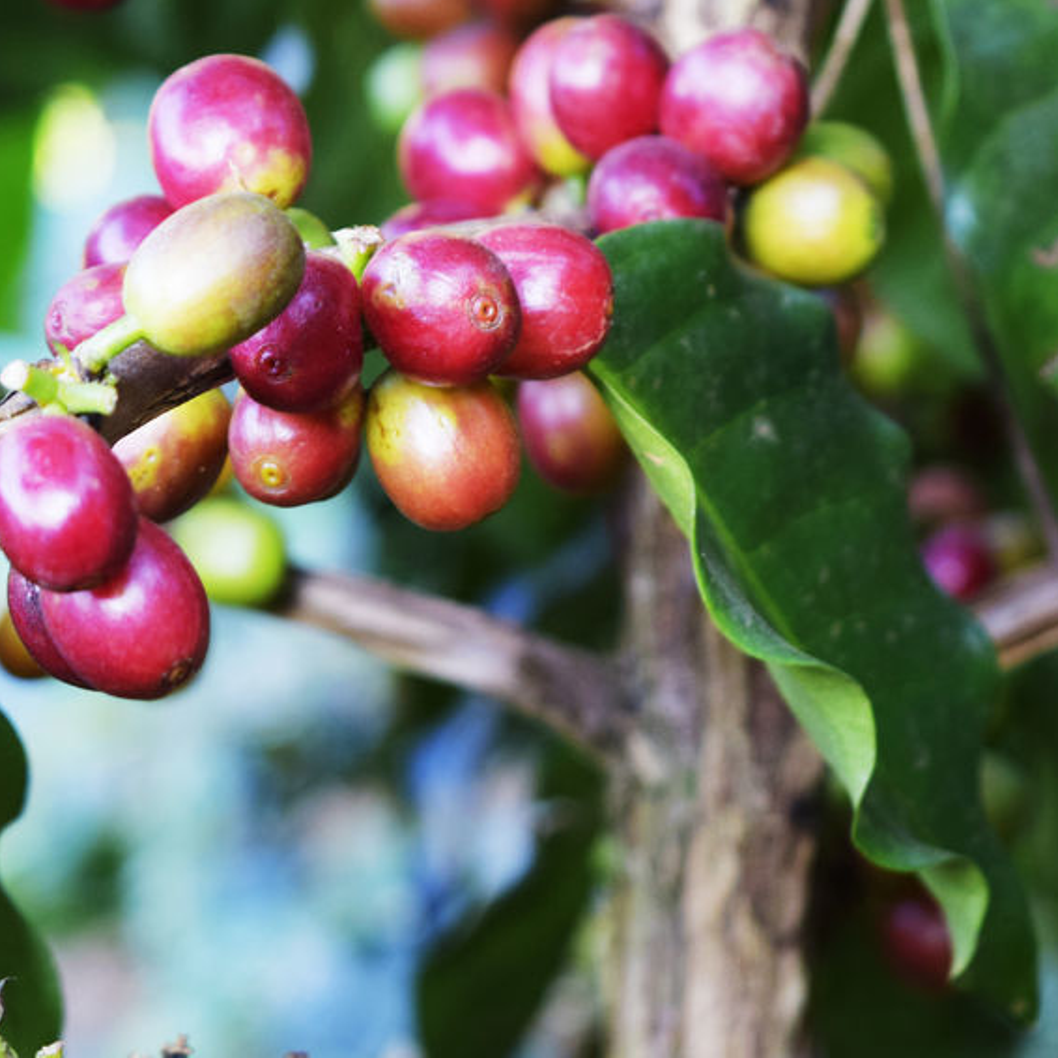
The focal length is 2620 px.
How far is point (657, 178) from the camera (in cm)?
27.7
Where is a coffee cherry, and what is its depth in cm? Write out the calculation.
Location: (214, 273)
Edge pixels: (139, 324), (290, 221)
Size in pixels = sqrt((290 - 139)^2 + (324 - 221)^2) = 183 px
Actual size ≈ 1.4 cm
Depth = focal length * actual size / size in pixels = 2620 * 1.4 / 183 = 20.0 cm
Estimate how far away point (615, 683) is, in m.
0.335
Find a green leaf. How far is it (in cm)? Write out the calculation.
Location: (815, 559)
Edge pixels: (651, 228), (1030, 1004)
Size in pixels = sqrt((1030 - 651)^2 + (1004 - 228)^2) = 864 px
Actual size ≈ 9.1 cm
Depth = focal length * actual size / size in pixels = 2620 * 9.1 / 864 = 27.6 cm
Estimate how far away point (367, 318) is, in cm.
23.0
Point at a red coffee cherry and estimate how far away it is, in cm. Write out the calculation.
Location: (133, 623)
Edge pixels: (70, 668), (199, 578)
Size in pixels = sqrt((199 - 70)^2 + (668 - 578)^2) = 157 px
Actual size ≈ 1.3 cm
Depth = focal length * actual size / size in pixels = 2620 * 1.3 / 157 = 21.7 cm
